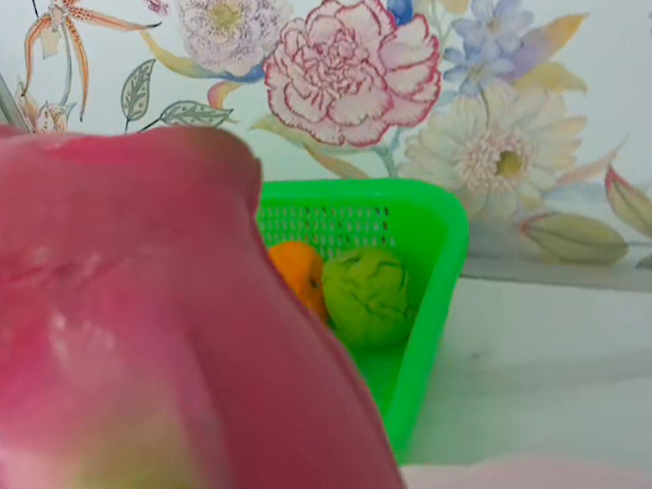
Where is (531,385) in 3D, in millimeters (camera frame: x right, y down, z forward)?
(122, 82, 519)

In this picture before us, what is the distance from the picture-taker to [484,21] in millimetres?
536

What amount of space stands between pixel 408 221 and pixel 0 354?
0.503 metres

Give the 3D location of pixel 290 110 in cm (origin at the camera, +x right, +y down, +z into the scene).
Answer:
(-3.6, -11.9, 63.9)

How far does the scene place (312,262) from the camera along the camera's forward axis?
569mm

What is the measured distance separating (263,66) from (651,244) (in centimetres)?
31.9

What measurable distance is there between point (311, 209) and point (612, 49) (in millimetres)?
231

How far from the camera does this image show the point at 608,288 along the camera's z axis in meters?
0.572

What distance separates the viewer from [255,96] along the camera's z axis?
64.3 cm

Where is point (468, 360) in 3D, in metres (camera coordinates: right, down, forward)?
(0.090, 0.073, 0.544)

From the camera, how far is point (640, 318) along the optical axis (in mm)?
544

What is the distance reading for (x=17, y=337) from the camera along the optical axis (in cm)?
5.8

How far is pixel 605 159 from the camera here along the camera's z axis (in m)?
0.571

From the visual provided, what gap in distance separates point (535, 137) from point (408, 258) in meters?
0.129

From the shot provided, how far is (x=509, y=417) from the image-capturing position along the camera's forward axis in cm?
50.5

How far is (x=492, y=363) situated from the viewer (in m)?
0.539
